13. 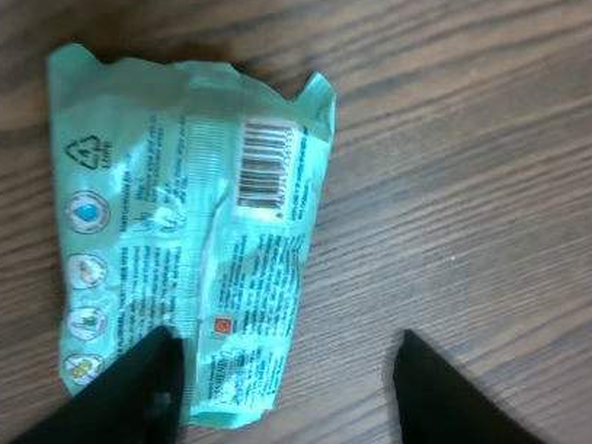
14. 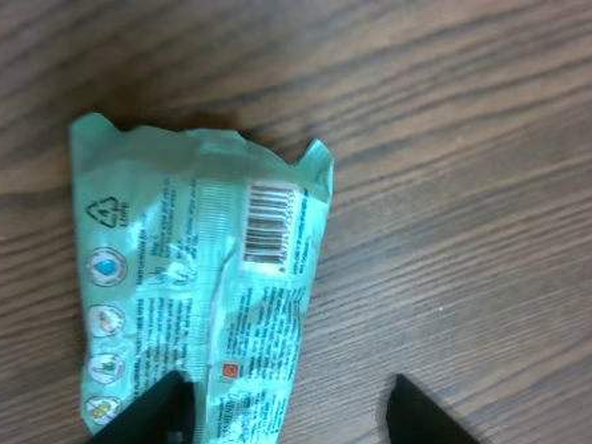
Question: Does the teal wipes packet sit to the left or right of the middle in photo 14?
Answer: left

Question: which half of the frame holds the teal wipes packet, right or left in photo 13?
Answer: left

